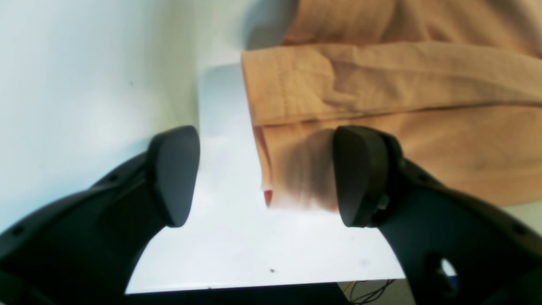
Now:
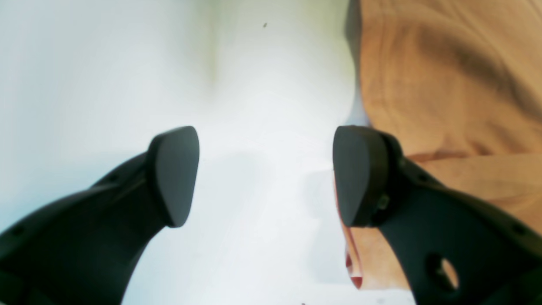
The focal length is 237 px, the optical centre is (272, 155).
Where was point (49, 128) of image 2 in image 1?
out of view
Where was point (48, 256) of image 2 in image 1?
on the gripper
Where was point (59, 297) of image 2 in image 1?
on the gripper
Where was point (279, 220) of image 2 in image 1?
[240, 166]
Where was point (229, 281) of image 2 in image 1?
[176, 245]
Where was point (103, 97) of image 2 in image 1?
out of view
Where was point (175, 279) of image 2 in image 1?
hidden
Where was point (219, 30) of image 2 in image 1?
out of view
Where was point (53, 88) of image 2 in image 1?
out of view
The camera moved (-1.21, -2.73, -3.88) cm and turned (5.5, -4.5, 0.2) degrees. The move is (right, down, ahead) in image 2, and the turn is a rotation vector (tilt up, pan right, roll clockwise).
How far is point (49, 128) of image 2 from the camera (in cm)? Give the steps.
Match in image 1: out of view, so can't triangulate
Depth by eye ~ 15.7 cm
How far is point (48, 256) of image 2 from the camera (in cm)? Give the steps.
Match in image 1: it moves with the camera, so can't triangulate
Depth by eye ~ 4.9 cm
